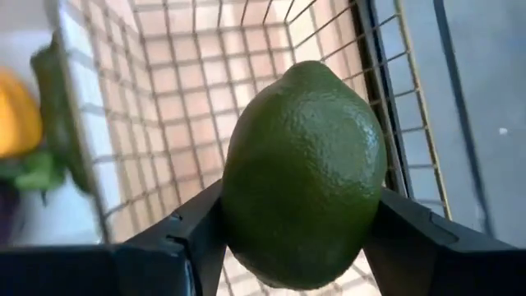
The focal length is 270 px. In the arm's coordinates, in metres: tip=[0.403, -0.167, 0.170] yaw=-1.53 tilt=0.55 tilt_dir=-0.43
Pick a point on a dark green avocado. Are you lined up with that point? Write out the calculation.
Dark green avocado: at (303, 178)
Spot straight below the gripper: (288, 194)
Offset right in the picture ≈ -0.010 m (measured parallel to the ground, though from here the point appears right of the landing spot)
Offset up in the picture ≈ 0.006 m
Picture right, in the arm's axes = (cos(yaw), sin(yaw)) = (cos(-1.53), sin(-1.53)) = (0.041, -0.999)
Picture up, in the arm's axes = (-sin(yaw), cos(yaw)) = (0.999, 0.041)
Move = offset right × picture right + offset up × picture up = -0.010 × (0.041, -0.999) + 0.006 × (0.999, 0.041) = (0.006, 0.010) m
New position = tip + move = (0.403, -0.167) + (0.006, 0.010) = (0.409, -0.157) m
Distance to move = √(0.006² + 0.010²) = 0.012 m
Lined up (within 0.02 m)? 0.012 < 0.02, so yes
